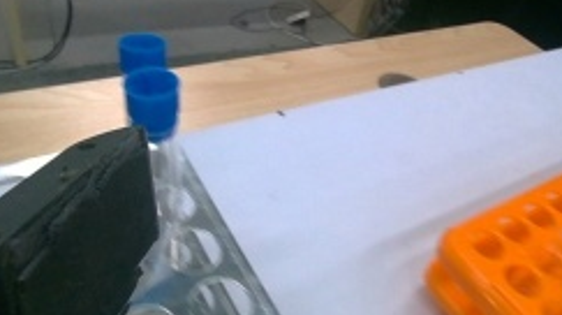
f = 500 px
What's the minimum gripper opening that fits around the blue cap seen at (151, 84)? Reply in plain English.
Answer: Side to side, the width of the blue cap seen at (151, 84) is about 13mm.
